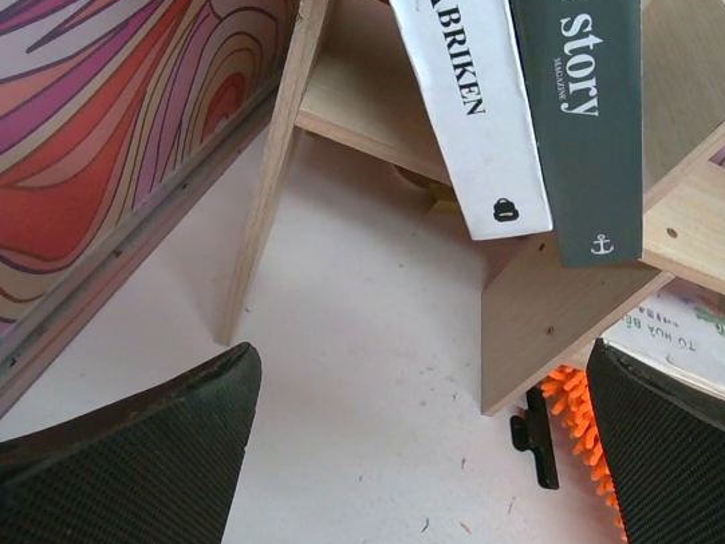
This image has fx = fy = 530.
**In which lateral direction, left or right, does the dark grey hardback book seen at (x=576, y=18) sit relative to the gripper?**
right

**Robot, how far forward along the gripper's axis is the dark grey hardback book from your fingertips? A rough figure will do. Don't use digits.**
nine centimetres

